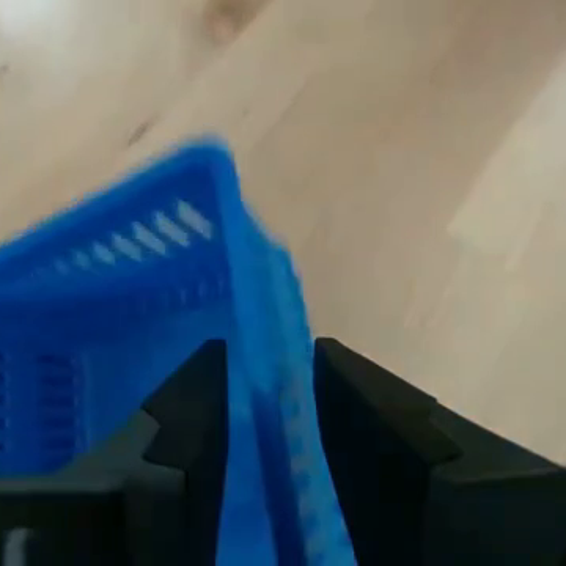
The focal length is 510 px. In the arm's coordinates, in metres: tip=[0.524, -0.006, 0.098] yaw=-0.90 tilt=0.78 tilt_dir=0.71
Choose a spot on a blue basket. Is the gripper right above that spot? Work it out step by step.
Blue basket: at (62, 323)
Going straight down, the gripper lands at: (275, 366)
Offset right in the image ~ -0.076 m
Offset up in the image ~ 0.035 m
Image right, in the arm's axes = (cos(yaw), sin(yaw)) = (cos(-0.90), sin(-0.90)) = (0.622, -0.783)
Image up, in the arm's axes = (-sin(yaw), cos(yaw)) = (0.783, 0.622)
Move = offset right * image right + offset up * image up = -0.076 * (0.622, -0.783) + 0.035 * (0.783, 0.622) = (-0.020, 0.081) m
New position = tip + move = (0.524, -0.006) + (-0.020, 0.081) = (0.504, 0.075) m
Length of the move = sqrt((-0.020)**2 + 0.081**2) = 0.083 m
Lined up (within 0.02 m)? 0.083 >= 0.02, so no
